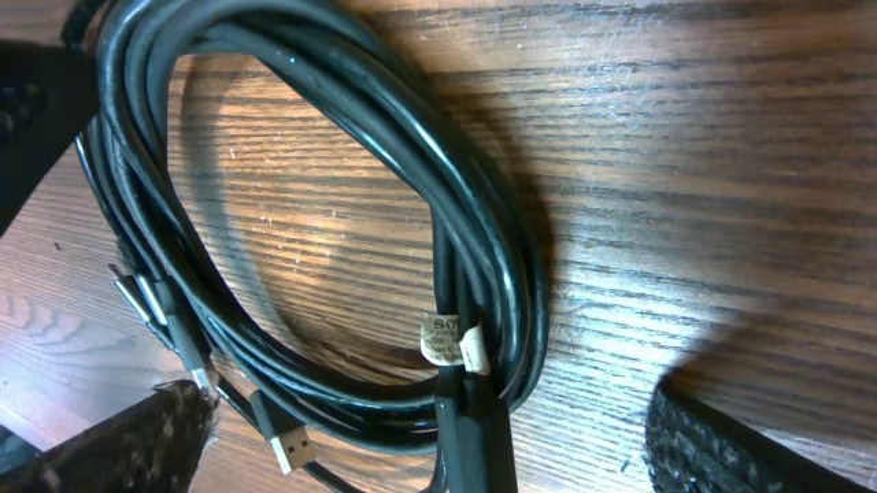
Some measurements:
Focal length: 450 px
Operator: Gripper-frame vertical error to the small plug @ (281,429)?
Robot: 5.4 cm down
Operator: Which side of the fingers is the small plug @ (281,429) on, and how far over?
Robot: 5.4 cm left
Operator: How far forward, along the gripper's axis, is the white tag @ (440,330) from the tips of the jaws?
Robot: roughly 1.0 cm
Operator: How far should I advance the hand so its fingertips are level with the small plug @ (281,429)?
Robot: roughly 4.3 cm
